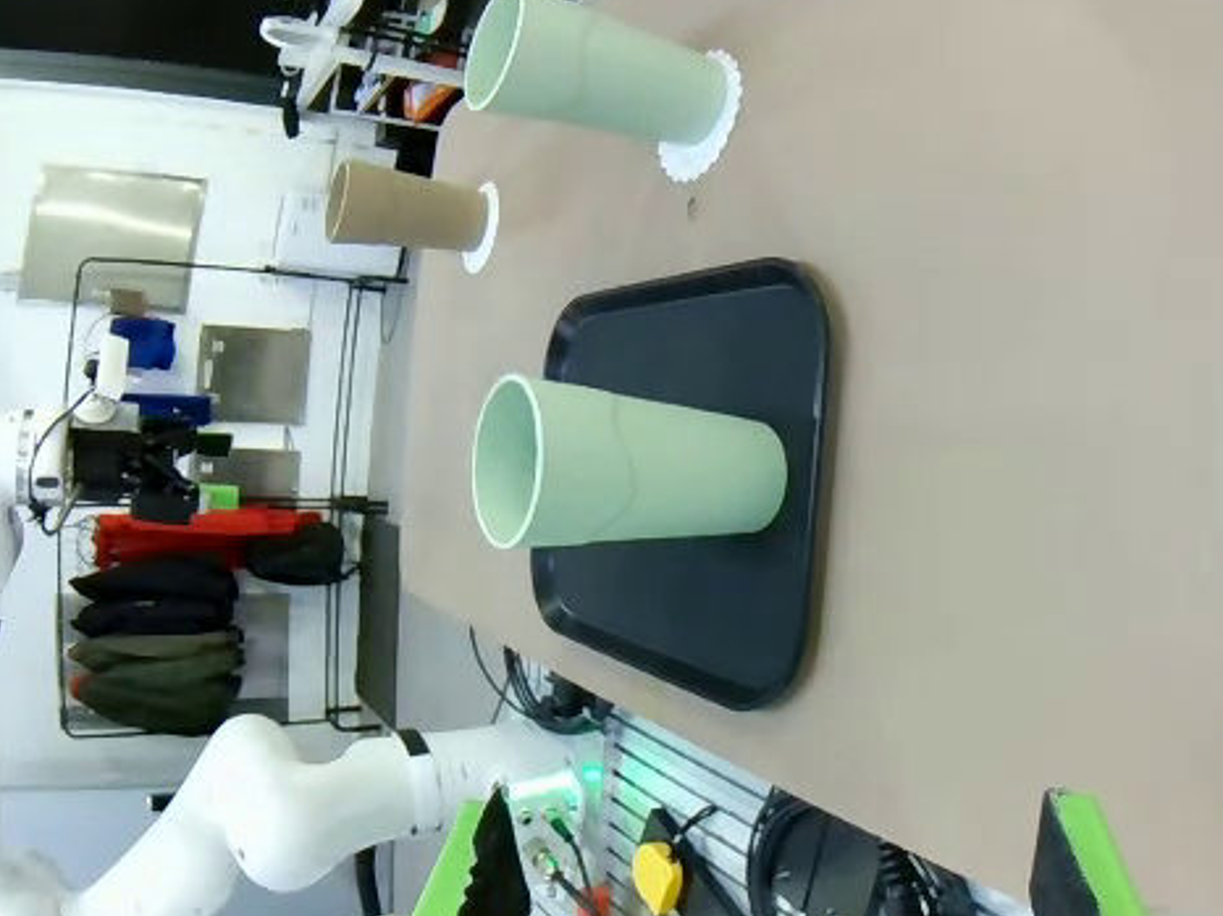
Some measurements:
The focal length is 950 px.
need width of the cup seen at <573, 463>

7.3 cm

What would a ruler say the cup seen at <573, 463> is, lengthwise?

17.3 cm

